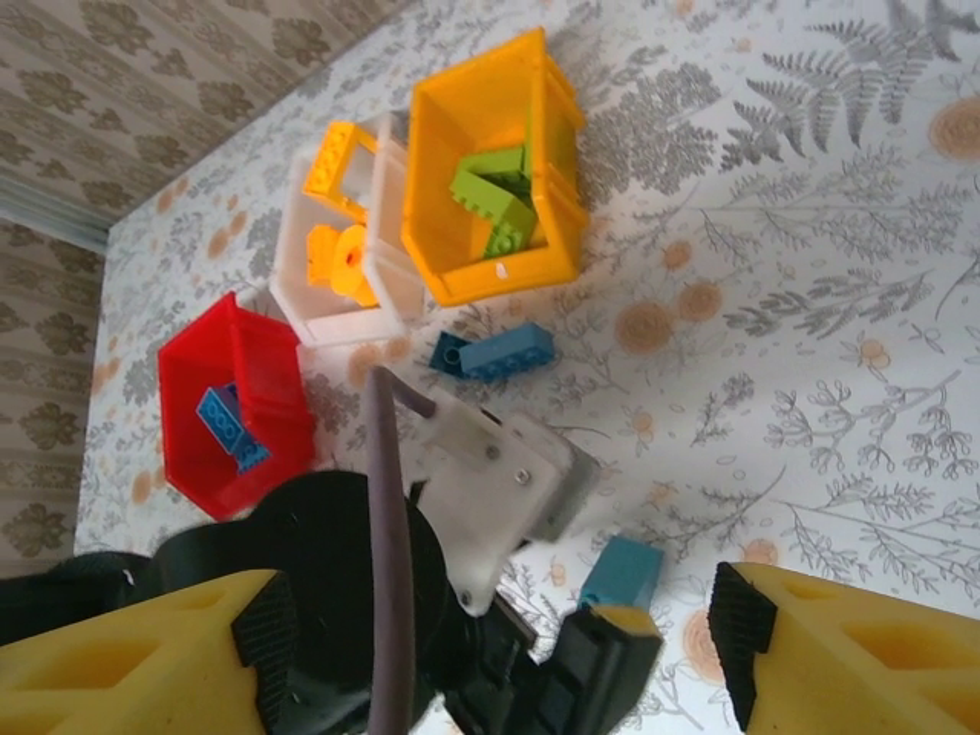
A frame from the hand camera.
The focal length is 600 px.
Question: So which one is bigger in real life, the orange-yellow container at (506, 95) or the blue brick at (525, 348)?
Answer: The orange-yellow container.

Question: To reach the white container at (325, 320), which vertical direction in the picture must the orange-yellow container at (506, 95) travel?
Answer: Down.

Question: Which horizontal direction in the frame leads the white container at (325, 320) to the orange-yellow container at (506, 95)?
Answer: Right.

Question: The blue brick at (525, 348) doesn't move. Which way, right or left, does the white container at (325, 320) need to travel in the image to reach it?
Answer: Right.

Question: Where is the orange-yellow container at (506, 95) vertically in the frame compared to the blue brick at (525, 348), up or down?
Answer: Up.

